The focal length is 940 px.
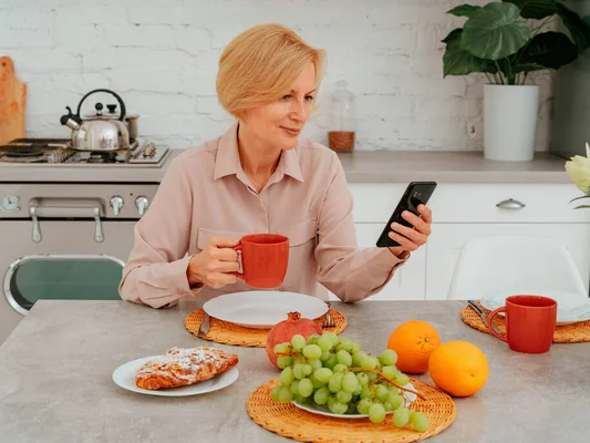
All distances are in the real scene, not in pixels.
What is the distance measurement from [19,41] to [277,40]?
1.97 metres

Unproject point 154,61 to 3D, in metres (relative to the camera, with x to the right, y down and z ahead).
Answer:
(-0.57, -0.64, 3.81)

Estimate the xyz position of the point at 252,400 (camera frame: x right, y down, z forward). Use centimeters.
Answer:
(-6, 28, 146)

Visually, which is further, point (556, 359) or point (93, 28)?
point (93, 28)

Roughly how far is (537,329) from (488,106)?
204 centimetres

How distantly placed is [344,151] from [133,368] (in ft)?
7.63

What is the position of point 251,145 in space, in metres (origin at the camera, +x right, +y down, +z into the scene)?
(-0.10, -0.18, 2.27)

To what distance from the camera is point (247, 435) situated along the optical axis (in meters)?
1.34

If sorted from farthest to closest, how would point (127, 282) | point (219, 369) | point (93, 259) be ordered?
point (93, 259)
point (127, 282)
point (219, 369)

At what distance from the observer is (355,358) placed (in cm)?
134

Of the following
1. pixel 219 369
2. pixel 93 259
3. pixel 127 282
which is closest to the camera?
pixel 219 369

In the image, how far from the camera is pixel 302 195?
2.31m

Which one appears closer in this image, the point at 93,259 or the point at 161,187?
the point at 161,187

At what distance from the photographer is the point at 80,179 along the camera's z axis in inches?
127

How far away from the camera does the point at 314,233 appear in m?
2.33

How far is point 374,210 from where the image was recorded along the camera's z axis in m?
3.28

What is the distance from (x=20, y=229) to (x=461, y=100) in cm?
182

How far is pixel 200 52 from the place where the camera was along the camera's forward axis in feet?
12.5

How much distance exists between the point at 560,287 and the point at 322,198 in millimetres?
662

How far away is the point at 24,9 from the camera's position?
377 cm

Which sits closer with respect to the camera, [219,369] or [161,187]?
[219,369]

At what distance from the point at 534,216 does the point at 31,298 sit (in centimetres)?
181

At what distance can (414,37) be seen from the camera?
3.82m
